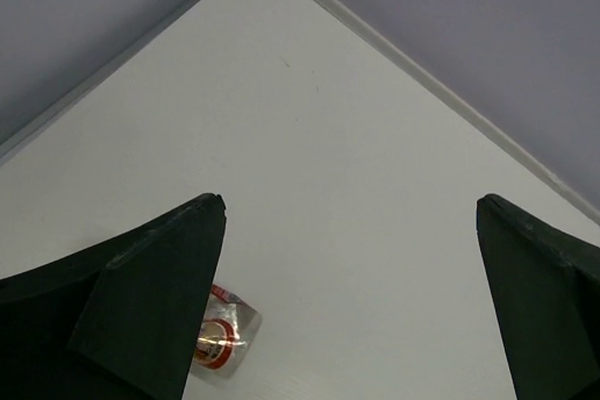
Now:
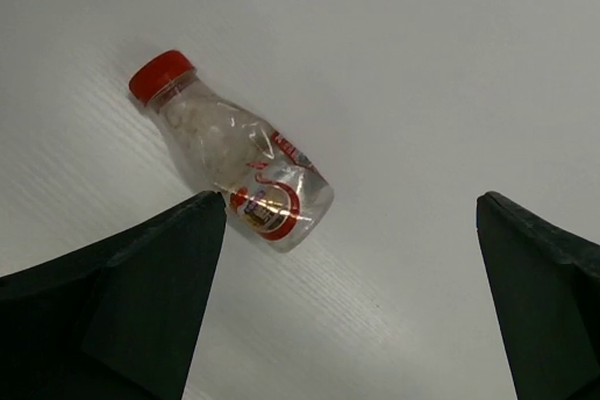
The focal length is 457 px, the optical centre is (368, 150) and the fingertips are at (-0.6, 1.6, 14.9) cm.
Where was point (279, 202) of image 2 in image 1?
[216, 335]
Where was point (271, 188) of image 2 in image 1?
[209, 325]
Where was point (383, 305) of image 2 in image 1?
out of view
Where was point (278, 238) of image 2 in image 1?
[220, 366]
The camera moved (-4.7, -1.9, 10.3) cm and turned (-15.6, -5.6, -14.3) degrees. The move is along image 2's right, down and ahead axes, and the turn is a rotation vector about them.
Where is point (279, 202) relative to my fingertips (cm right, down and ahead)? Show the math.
Match in image 1: (216, 335)
Lens distortion: small
Corrected for the turn = (216, 335) rotated by (15.6, 5.6, 14.3) degrees = (249, 166)
Disparity in y = 166 - 202 = -36 px
Pixels from centre = 166 - 150 = 16 px
Depth = (focal length * move down - pixels from centre * move ahead) / disparity = (457 * (-1.9) - 16 * 10.3) / (-36) = (-868.3 - 164.8) / (-36) = -1033.1 / (-36) = 28.7 cm
Right of the camera = (x - centre x) * depth / focal length = (279 - 368) * 28.7 / 457 = -5.6 cm
Down from the camera = (y - centre y) * depth / focal length = (202 - 150) * 28.7 / 457 = 3.3 cm
Offset = (right, down, depth) - fingertips = (-5.6, 3.3, 28.7) - (-0.6, 1.6, 14.9) = (-5.0, 1.7, 13.8) cm
Would the fingertips close on that exact spot? no
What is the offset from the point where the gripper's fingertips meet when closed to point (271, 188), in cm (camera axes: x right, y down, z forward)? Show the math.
Match in image 1: (209, 325)
Lens distortion: small
Corrected for the turn = (209, 325) rotated by (15.6, 5.6, 14.3) degrees = (244, 156)
Disparity in y = 156 - 188 = -32 px
Pixels from centre = 156 - 150 = 6 px
Depth = (focal length * move down - pixels from centre * move ahead) / disparity = (457 * (-1.9) - 6 * 10.3) / (-32) = (-868.3 - 61.8) / (-32) = -930.1 / (-32) = 29.1 cm
Right of the camera = (x - centre x) * depth / focal length = (271 - 368) * 29.1 / 457 = -6.2 cm
Down from the camera = (y - centre y) * depth / focal length = (188 - 150) * 29.1 / 457 = 2.4 cm
Offset = (right, down, depth) - fingertips = (-6.2, 2.4, 29.1) - (-0.6, 1.6, 14.9) = (-5.6, 0.8, 14.2) cm
Would the fingertips close on that exact spot? no
